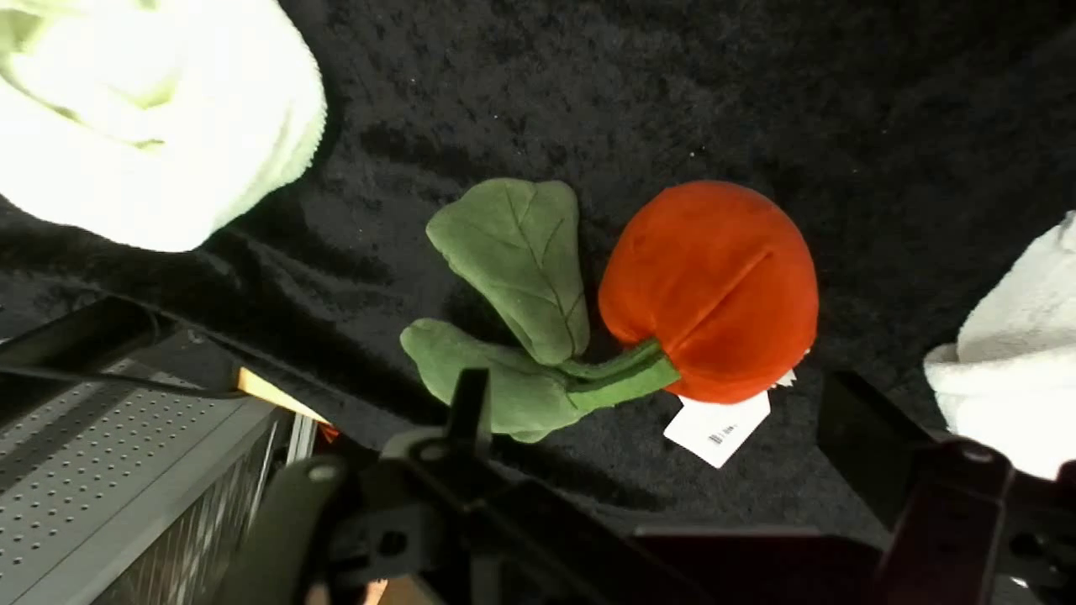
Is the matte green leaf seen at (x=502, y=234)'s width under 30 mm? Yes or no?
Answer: no
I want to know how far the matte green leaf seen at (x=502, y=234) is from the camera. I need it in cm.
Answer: I'd estimate 24.0 cm.
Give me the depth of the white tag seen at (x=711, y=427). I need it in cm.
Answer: 29.6 cm, roughly.
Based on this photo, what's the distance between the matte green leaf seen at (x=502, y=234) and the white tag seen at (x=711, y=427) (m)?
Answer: Roughly 0.141 m in a straight line.
